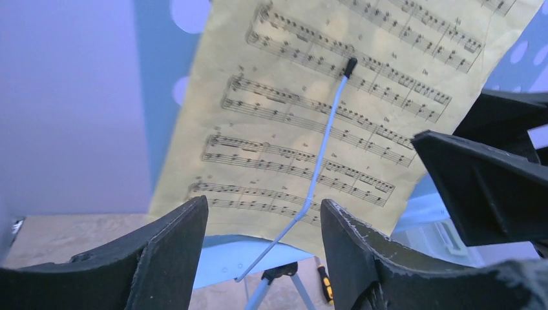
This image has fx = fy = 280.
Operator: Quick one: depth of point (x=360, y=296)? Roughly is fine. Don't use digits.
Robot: three inches
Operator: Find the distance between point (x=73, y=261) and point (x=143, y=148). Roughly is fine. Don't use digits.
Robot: twenty-four inches
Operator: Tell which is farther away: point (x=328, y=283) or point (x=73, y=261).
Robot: point (x=328, y=283)
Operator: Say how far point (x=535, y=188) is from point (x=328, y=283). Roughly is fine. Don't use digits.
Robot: twenty-five inches
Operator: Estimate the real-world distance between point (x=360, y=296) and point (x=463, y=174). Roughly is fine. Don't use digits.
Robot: five inches
